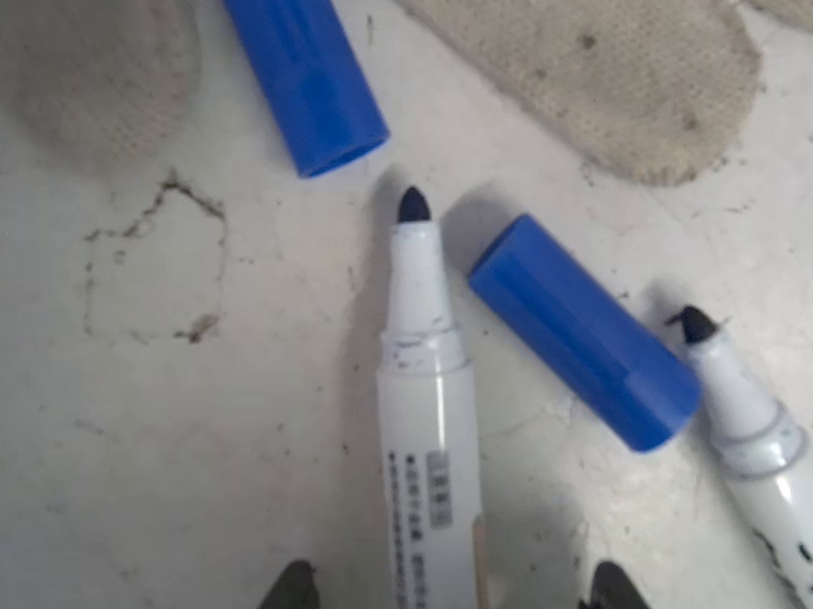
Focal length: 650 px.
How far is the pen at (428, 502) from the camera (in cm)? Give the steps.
Physical size ≈ 1.3 cm
Endpoints: (386, 506), (481, 499)
Size in pixels = √((481 - 386)² + (506 - 499)²) = 95 px
Depth = focal length × physical size / size in pixels = 650 × 1.3 / 95 = 8.9 cm
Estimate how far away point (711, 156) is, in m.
0.096
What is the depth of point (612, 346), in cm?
9.0
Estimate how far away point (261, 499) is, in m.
0.097
